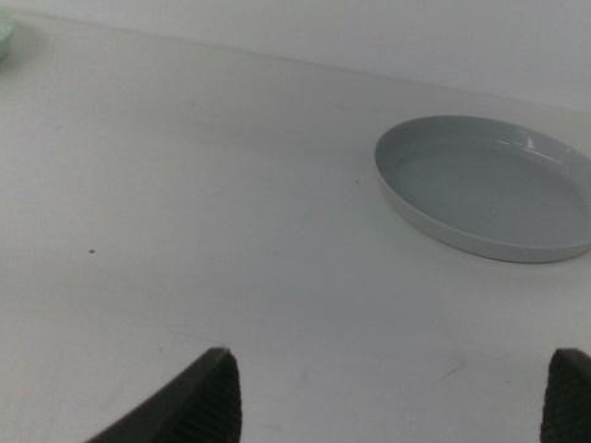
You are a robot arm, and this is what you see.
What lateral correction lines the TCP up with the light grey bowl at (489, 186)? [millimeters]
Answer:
90 to the right
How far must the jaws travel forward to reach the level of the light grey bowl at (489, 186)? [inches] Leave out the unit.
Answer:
13
